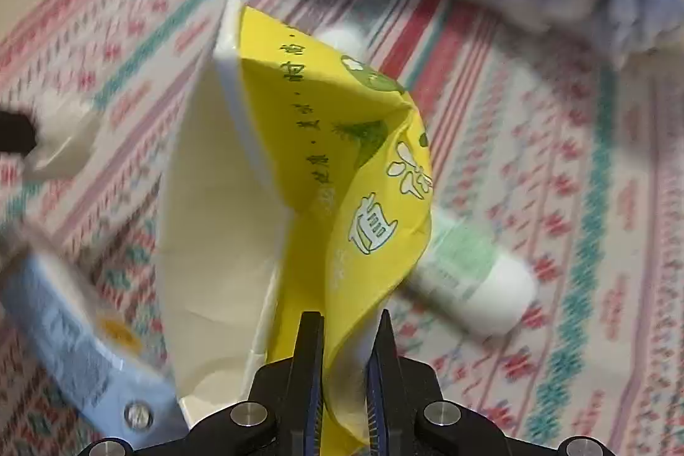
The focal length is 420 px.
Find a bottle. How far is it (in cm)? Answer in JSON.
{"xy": [472, 279], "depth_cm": 16.4}
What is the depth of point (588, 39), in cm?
23.2
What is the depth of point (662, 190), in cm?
22.0
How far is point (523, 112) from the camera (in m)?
0.24
